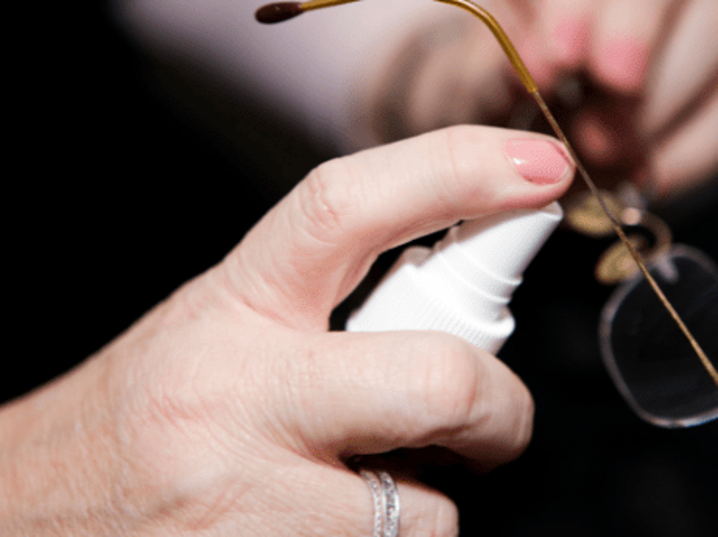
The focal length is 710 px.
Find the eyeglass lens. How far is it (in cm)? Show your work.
Location: (668, 350)
Edges: (673, 246), (686, 425)
Size in the image = sqrt((686 - 673)**2 + (425 - 246)**2) = 179 px
True size ~ 4.3 cm
Depth = focal length * true size / size in the image = 710 * 4.3 / 179 = 17.1 cm
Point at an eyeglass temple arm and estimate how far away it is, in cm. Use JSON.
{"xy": [527, 80], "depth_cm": 13.2}
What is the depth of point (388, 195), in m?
0.13
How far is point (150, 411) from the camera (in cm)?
13.6
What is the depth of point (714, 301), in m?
0.17
